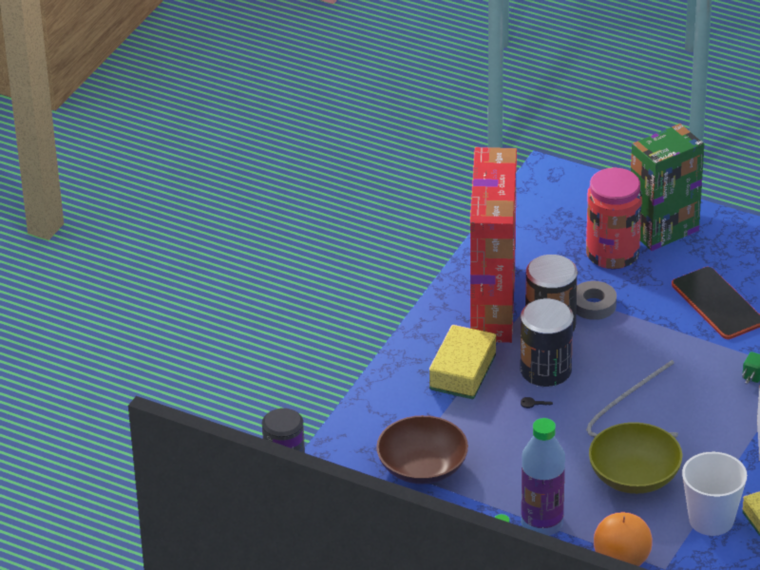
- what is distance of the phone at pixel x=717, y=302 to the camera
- approximately 14.8 ft
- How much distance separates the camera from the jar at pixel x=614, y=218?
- approximately 14.9 ft
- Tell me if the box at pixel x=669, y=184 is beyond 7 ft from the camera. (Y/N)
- Y
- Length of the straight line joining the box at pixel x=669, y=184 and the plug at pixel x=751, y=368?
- approximately 1.1 ft
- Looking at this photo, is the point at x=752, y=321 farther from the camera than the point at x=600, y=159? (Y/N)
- N
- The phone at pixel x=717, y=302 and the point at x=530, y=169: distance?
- approximately 1.4 ft
